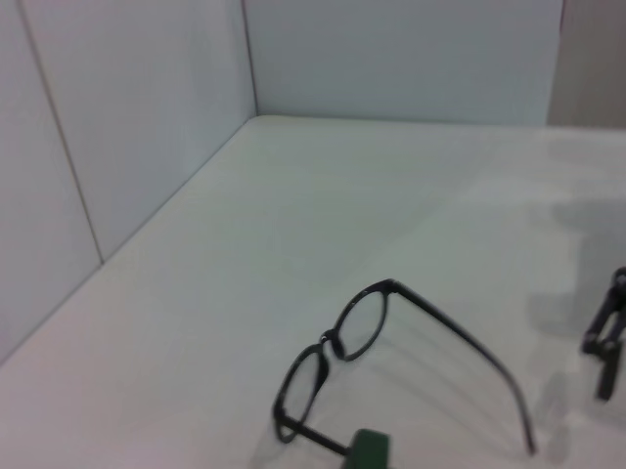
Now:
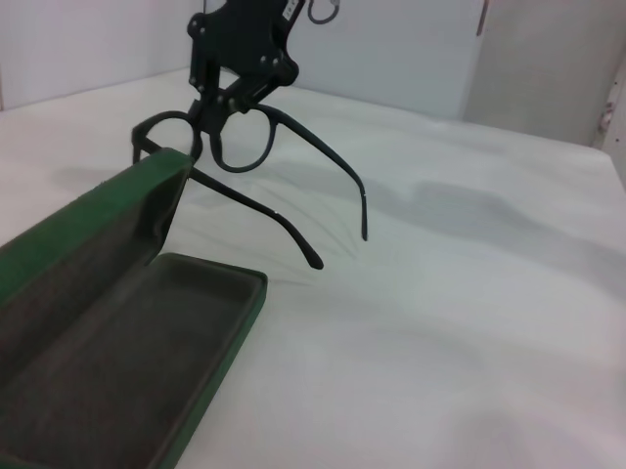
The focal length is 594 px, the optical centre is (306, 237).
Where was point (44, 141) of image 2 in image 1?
[161, 303]
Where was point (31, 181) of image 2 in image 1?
[175, 380]
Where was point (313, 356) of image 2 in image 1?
out of view
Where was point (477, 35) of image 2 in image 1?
[559, 37]
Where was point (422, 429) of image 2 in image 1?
out of view
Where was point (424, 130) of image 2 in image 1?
[519, 156]
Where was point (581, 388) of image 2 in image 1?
out of view
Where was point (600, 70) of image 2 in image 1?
out of view
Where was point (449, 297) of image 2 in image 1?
out of view
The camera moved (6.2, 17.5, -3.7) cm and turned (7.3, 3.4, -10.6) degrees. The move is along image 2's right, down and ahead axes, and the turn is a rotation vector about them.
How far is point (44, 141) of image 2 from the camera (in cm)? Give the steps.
Same point in image 1: (161, 303)
Lens distortion: small
Without the rotation = (161, 303) rotated by (-7.3, -3.4, 10.6) degrees = (103, 350)
Shift in y = 350 - 141 = 209 px
Pixels from centre = 350 - 237 = 113 px
Depth = (focal length * move down - pixels from centre * move ahead) / shift = (594 * 17.5 - 113 * (-3.7)) / 209 = (10395 - (-418.1)) / 209 = 10813.1 / 209 = 51.7 cm
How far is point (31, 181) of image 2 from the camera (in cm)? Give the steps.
Same point in image 1: (175, 380)
Lens distortion: small
Without the rotation = (175, 380) rotated by (-7.3, -3.4, 10.6) degrees = (99, 434)
Shift in y = 434 - 181 = 253 px
Pixels from centre = 434 - 237 = 197 px
Depth = (focal length * move down - pixels from centre * move ahead) / shift = (594 * 17.5 - 197 * (-3.7)) / 253 = (10395 - (-728.9)) / 253 = 11123.9 / 253 = 44.0 cm
